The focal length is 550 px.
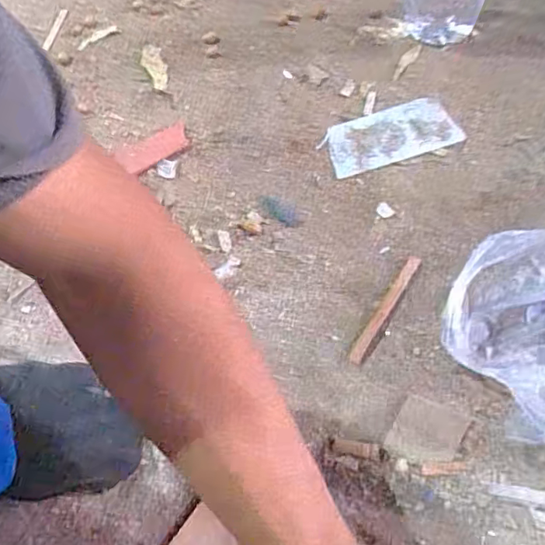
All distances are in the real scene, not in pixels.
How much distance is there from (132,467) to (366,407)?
174 millimetres

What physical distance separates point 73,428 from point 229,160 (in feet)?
0.980

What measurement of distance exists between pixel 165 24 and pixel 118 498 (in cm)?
58.5

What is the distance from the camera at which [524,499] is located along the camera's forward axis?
36.7 centimetres

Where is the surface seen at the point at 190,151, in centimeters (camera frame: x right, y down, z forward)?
(-8.5, -12.7, 56.8)

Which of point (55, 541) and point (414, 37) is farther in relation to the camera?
point (414, 37)

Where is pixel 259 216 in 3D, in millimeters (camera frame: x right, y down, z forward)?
(-12, -53, 515)

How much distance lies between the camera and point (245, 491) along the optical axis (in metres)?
0.252

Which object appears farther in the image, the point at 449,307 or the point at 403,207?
the point at 403,207

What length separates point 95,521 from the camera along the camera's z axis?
373mm

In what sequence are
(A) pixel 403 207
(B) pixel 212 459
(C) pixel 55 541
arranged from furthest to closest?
(A) pixel 403 207 > (C) pixel 55 541 > (B) pixel 212 459

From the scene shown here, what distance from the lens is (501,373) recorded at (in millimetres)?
416

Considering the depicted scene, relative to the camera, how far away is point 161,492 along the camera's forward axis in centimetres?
37.9

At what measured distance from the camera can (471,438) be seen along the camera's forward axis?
1.275 feet

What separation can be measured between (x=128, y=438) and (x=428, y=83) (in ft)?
1.628

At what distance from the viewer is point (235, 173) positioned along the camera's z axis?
1.795 ft

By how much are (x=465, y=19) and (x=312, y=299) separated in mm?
434

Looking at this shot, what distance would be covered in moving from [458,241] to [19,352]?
0.387 metres

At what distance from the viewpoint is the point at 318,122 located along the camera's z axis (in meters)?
0.584

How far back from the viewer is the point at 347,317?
450mm

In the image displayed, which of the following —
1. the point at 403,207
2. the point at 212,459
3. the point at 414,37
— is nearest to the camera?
the point at 212,459

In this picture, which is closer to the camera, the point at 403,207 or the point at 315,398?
the point at 315,398

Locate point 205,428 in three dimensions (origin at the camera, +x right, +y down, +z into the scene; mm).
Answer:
(-31, 72, 250)
